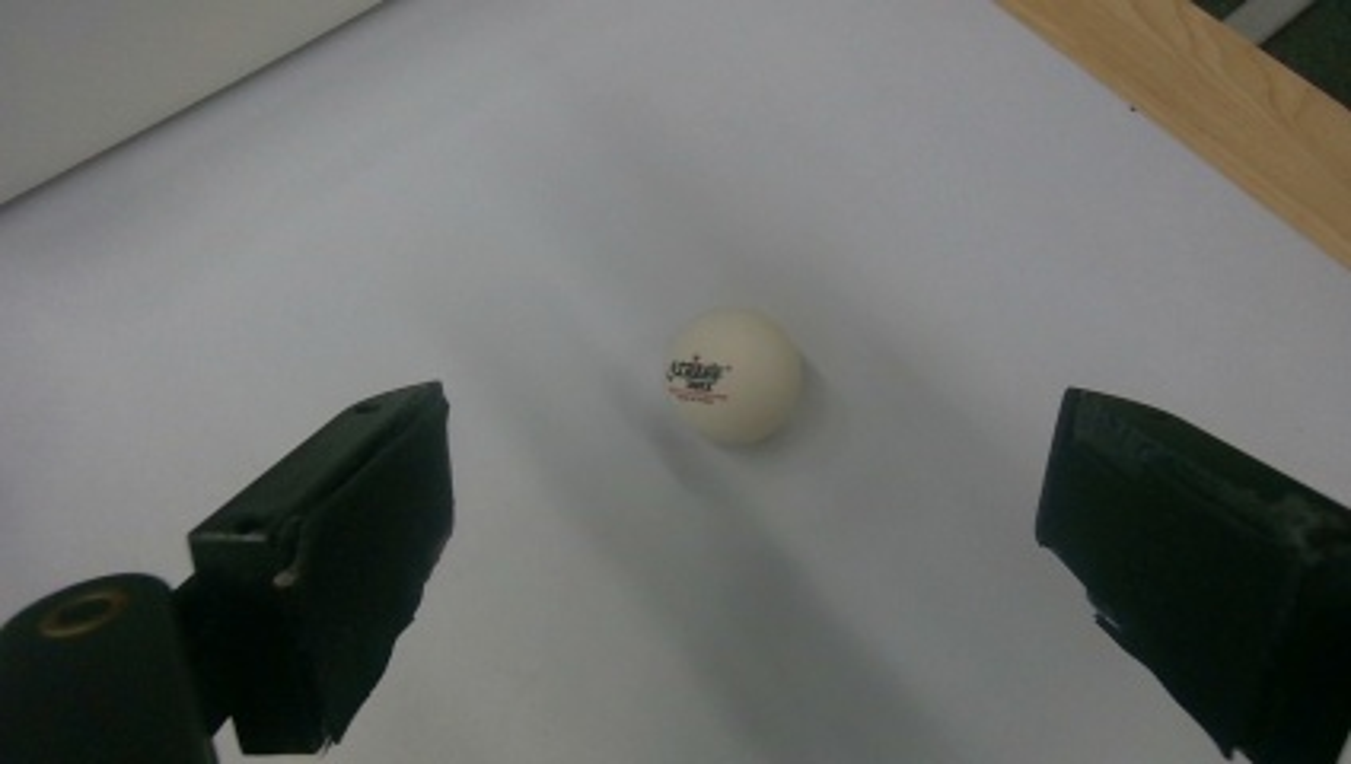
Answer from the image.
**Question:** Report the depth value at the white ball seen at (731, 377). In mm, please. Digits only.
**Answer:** 184

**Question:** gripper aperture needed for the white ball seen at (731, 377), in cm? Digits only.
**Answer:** 4.0

